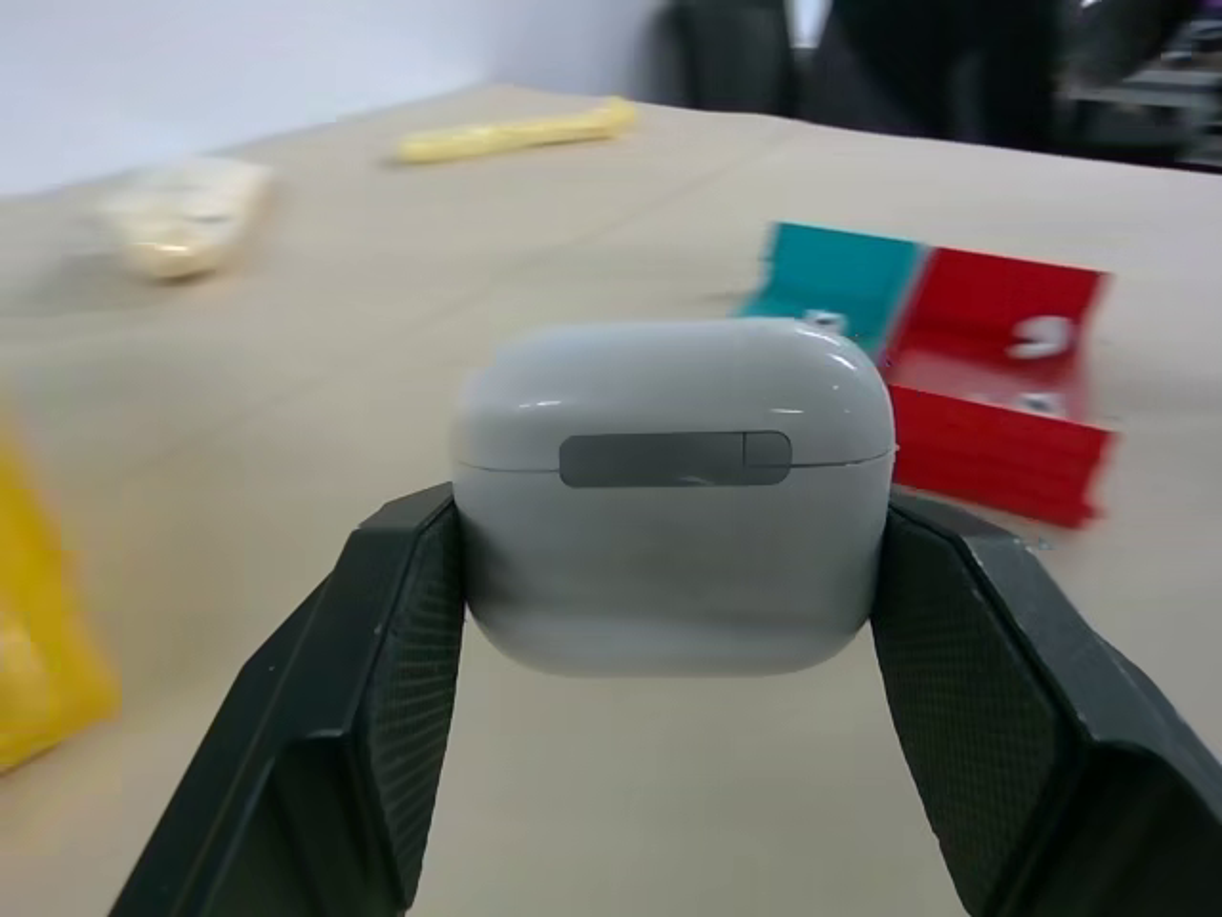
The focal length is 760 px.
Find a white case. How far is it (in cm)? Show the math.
Location: (646, 533)
Edges: (455, 496), (886, 496)
Span in pixels = 886 - 455 = 431 px
Actual span ≈ 5.0 cm
Distance = focal length · actual span / span in pixels = 760 · 5.0 / 431 = 8.8 cm
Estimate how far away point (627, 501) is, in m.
0.085
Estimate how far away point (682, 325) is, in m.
0.089
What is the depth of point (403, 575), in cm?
7.3
